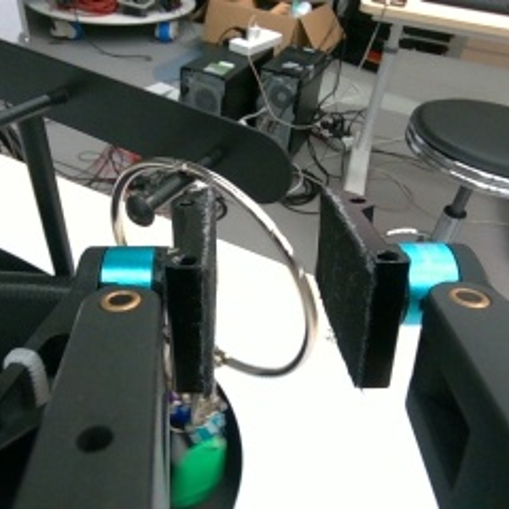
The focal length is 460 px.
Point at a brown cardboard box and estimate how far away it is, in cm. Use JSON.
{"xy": [314, 30], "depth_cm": 223.3}
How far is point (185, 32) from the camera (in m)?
2.800
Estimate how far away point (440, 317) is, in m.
0.070
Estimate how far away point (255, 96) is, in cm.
162.3
